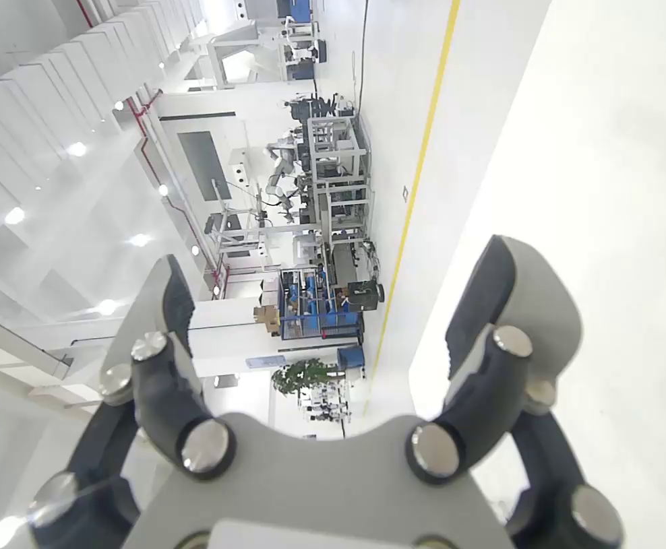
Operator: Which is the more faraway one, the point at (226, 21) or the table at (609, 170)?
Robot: Looks like the point at (226, 21).
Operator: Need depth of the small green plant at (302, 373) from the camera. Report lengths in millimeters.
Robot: Close to 5900 mm.
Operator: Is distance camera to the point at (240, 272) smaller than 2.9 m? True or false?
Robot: false
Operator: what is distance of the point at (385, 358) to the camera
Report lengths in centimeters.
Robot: It's about 435.9 cm away.
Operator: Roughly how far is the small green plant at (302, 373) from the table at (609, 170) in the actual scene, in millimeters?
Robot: Just about 6037 mm.
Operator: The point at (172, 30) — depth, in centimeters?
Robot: It's 482.6 cm away.
